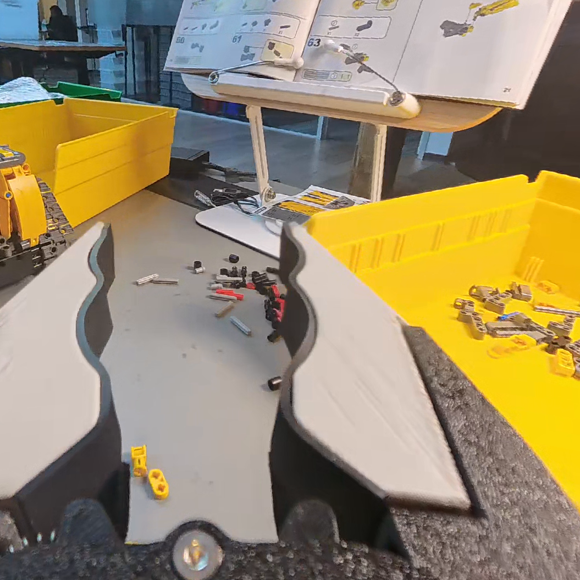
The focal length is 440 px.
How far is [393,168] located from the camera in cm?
263.4

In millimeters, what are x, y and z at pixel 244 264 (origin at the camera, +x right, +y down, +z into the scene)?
(-53, -29, 450)

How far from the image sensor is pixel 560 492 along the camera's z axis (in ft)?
0.240

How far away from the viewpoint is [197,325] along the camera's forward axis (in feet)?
1.147

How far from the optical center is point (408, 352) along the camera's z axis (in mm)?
93

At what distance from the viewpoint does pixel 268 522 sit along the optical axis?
222 mm

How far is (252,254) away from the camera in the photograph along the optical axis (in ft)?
1.555

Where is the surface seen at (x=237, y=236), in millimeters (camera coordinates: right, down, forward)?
(-67, -65, 497)

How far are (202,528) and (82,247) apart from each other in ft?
0.263

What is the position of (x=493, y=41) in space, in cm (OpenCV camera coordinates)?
(14.4, -18.9, 36.1)

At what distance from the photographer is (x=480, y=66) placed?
0.364m

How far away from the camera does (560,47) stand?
174.3cm

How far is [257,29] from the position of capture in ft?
1.387
